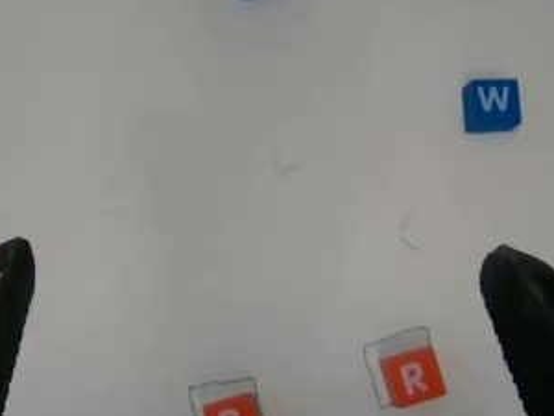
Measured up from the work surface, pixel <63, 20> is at 0.0 in.
